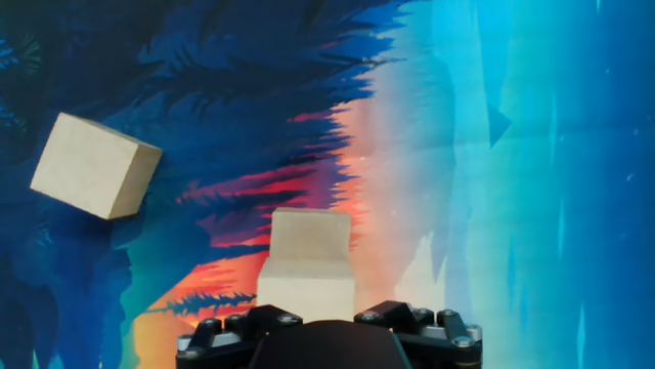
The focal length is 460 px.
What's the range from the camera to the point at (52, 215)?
Looks like 388mm.
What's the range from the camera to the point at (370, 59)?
Looks like 401mm.
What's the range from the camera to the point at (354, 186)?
Looks like 405mm.
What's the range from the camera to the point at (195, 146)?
Looks like 394mm.
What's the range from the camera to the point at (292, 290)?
Looks like 284mm.
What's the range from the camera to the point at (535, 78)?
Looks like 412mm.
